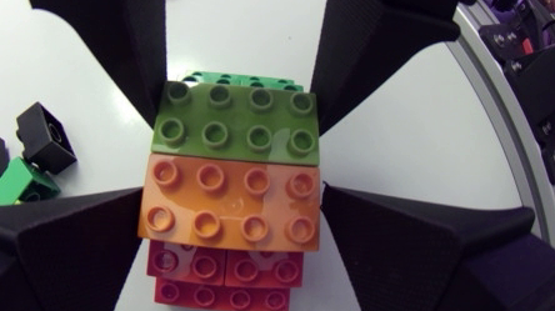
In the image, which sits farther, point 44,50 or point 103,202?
point 44,50

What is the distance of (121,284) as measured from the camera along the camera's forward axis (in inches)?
3.09

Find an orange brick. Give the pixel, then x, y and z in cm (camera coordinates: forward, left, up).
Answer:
(231, 201), at (9.5, 1.5, -1.6)

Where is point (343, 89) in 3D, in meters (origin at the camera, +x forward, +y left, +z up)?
(0.093, -0.023, 0.022)

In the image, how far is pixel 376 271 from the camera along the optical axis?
0.075 meters

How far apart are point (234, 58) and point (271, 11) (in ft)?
0.186

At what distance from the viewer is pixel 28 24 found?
0.529 feet

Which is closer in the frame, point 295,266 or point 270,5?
point 295,266

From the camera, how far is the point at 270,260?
0.110 m

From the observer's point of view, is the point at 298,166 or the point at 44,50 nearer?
the point at 298,166

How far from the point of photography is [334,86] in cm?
9.8

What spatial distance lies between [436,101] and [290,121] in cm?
15.9

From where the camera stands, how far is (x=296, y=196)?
9.7cm

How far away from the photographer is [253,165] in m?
0.101

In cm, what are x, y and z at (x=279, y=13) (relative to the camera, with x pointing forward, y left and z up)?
(20.3, -0.4, 11.0)

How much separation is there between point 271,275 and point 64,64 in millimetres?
197

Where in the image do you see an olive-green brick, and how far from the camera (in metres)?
(235,130), 0.103 metres

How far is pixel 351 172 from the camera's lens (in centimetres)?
16.9

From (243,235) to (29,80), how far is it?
0.200 metres
